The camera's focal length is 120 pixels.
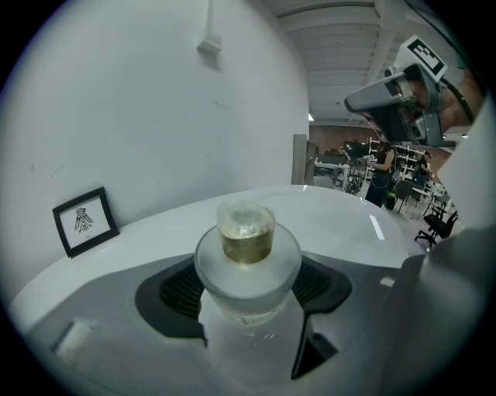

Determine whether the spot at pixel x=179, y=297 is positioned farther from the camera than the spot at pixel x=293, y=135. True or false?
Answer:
False.
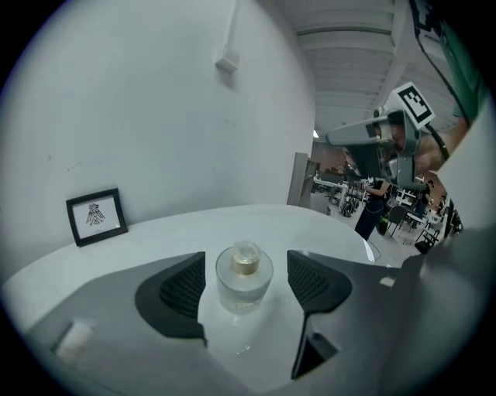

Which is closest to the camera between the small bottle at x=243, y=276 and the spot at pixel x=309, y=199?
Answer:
The small bottle at x=243, y=276.
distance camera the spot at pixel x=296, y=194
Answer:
127.4 centimeters.
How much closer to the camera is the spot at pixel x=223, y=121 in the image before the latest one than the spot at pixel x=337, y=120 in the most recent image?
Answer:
266.3 centimeters.
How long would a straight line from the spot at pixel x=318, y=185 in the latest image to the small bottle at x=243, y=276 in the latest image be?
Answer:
529.2 centimeters.
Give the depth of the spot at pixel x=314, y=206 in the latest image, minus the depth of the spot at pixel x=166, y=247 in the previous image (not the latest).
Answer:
128.1 centimeters.
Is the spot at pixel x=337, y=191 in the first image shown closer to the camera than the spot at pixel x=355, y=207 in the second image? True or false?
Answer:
True.
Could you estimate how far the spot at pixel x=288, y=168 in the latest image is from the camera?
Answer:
109.7 centimeters.
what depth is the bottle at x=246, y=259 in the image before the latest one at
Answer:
7.7 centimeters.
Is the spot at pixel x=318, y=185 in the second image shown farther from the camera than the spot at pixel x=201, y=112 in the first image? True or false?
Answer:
True.
